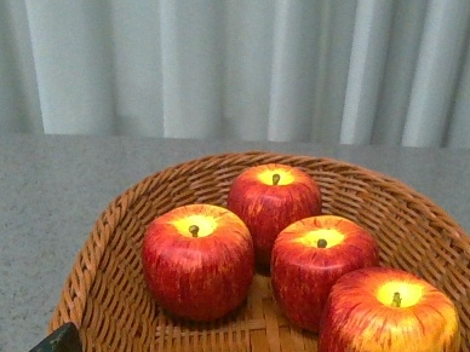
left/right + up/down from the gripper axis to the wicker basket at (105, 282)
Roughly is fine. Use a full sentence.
Aligning the claw with the wicker basket at (105, 282) in the gripper's own frame takes 8 cm to the left and 9 cm down.
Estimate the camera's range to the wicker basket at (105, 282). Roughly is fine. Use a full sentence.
The depth of the wicker basket at (105, 282) is 27 cm.
